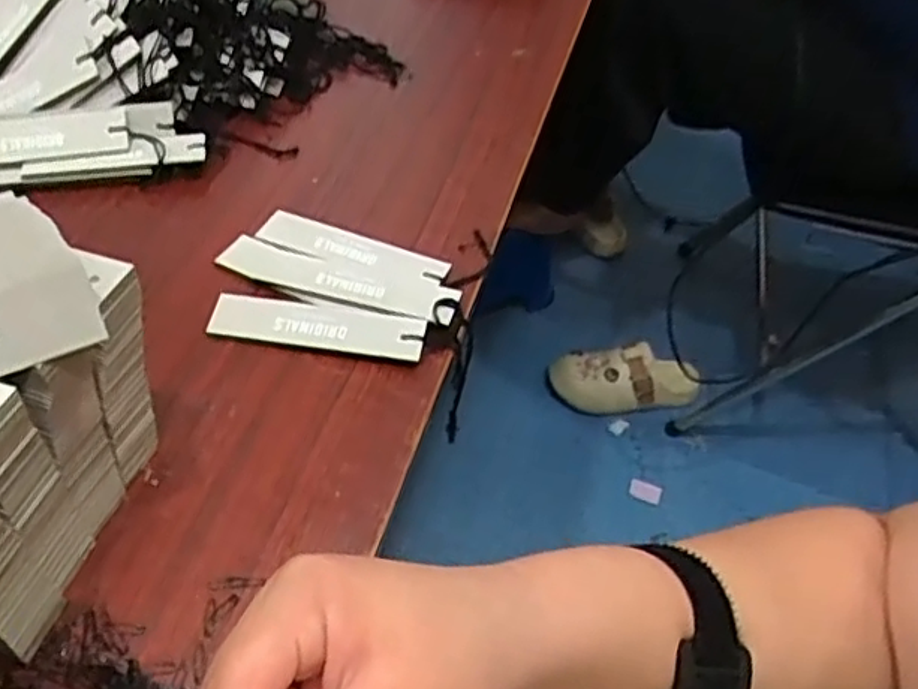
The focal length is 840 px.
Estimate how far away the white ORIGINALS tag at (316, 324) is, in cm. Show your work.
Opposite edges: (212, 311), (424, 341)
Real size ≈ 12.7 cm
Size in the image = √((424 − 212)² + (341 − 311)²) = 214 px
Depth = focal length × real size ÷ size in the image = 840 × 12.7 ÷ 214 = 49.9 cm
